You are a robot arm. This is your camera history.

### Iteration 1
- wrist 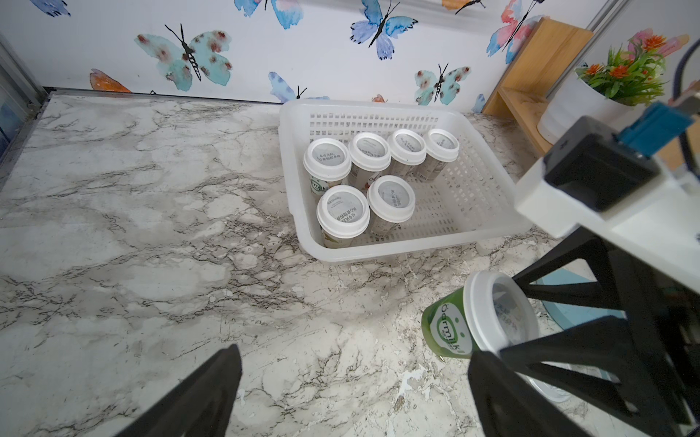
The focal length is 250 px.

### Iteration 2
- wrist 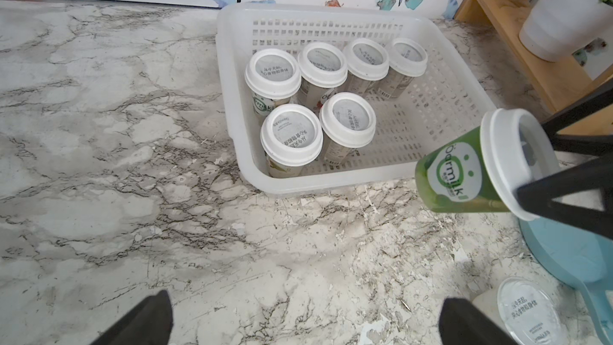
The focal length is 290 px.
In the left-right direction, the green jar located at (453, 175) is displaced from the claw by 103mm right.
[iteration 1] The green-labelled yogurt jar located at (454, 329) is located 126mm from the end effector's fingertips.
